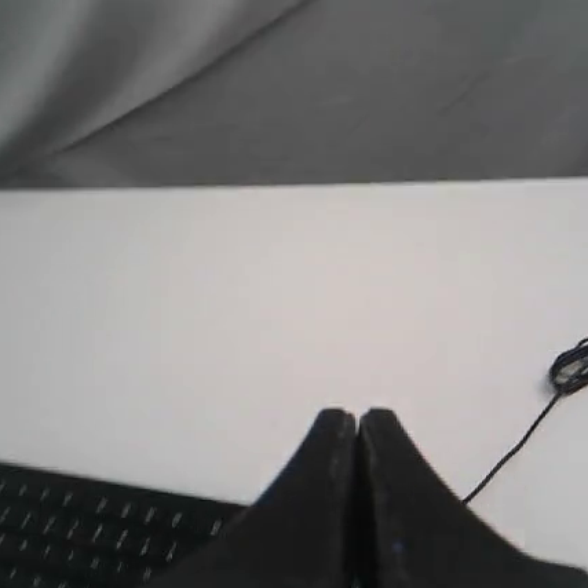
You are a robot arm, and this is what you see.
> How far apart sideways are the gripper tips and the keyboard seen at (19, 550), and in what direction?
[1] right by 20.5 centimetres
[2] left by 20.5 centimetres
2
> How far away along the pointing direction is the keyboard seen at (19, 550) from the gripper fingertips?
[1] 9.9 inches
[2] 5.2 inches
1
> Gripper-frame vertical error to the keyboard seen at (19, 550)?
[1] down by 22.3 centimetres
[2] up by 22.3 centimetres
1
